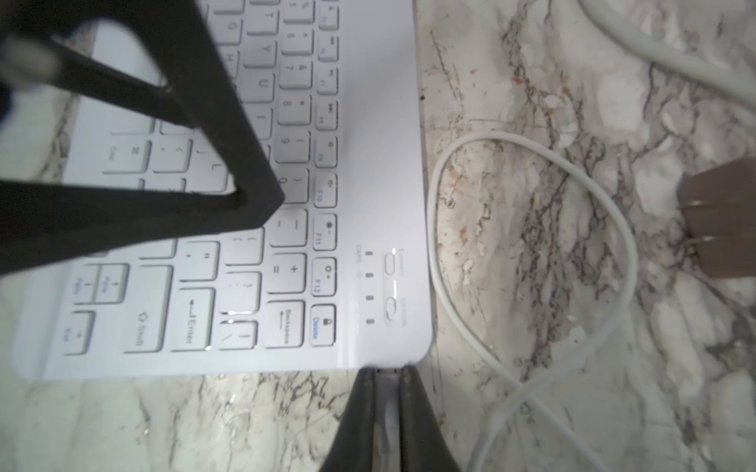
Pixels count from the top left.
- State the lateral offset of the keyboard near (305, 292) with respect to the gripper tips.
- The lateral shift required before the jaws line up with the keyboard is 3.0 cm to the left.
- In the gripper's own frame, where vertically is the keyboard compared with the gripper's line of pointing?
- To bring the jaws onto the keyboard vertically in the wrist view, the gripper should travel 2.2 cm up.
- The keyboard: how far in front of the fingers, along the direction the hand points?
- The fingertips would come level with the keyboard after a forward move of 2.1 cm.
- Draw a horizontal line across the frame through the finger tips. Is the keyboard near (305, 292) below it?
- No.
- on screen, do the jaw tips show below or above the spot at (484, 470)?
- In the camera image, the jaw tips are above the spot at (484, 470).
